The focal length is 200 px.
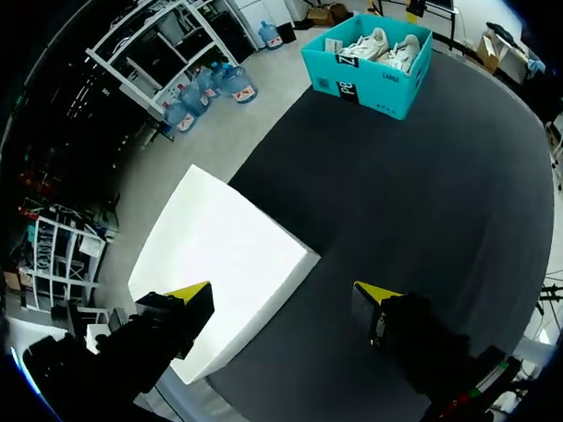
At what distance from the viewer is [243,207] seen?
0.990 feet

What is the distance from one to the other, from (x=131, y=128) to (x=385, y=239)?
4.633 meters

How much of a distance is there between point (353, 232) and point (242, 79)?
185.7 centimetres

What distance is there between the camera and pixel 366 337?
29.5 cm

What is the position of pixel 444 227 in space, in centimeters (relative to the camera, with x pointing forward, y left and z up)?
(29.8, -33.5, -3.4)

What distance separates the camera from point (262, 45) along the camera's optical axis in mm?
2132

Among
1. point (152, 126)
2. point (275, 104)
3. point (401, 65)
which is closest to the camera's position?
point (401, 65)

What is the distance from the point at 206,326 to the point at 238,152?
1.521 metres

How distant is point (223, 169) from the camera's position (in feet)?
5.250

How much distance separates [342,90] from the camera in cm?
44.2

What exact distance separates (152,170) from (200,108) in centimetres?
99.2

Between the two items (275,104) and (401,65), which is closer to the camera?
(401,65)

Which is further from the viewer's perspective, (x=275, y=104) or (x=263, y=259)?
(x=275, y=104)

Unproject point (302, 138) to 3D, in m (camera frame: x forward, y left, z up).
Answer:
(0.475, -0.054, 0.187)

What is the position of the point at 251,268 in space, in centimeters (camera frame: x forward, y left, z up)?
(26.8, 4.2, -8.1)

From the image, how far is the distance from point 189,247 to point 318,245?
248 millimetres

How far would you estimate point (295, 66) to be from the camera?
1769mm

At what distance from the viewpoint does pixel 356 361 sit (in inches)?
11.17

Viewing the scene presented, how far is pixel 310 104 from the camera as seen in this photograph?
1.653 ft

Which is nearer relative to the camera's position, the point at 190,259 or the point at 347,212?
the point at 190,259

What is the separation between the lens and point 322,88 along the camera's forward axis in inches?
19.10

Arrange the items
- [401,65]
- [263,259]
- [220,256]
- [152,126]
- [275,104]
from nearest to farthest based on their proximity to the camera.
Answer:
[263,259] → [220,256] → [401,65] → [275,104] → [152,126]

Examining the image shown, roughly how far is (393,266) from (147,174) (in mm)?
2761
